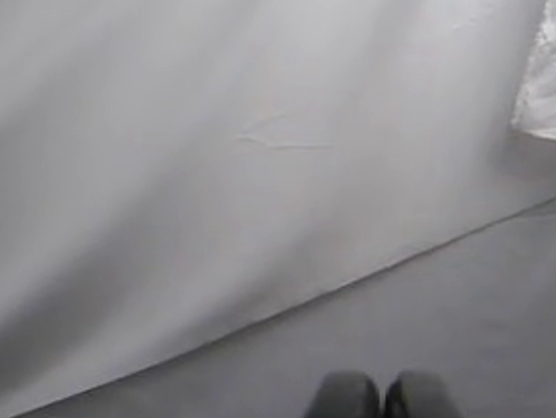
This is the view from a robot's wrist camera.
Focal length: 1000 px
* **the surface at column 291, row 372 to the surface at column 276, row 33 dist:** 45 centimetres
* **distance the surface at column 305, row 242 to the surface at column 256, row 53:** 24 centimetres
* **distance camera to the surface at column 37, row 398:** 142 centimetres
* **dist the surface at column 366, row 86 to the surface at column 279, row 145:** 13 centimetres
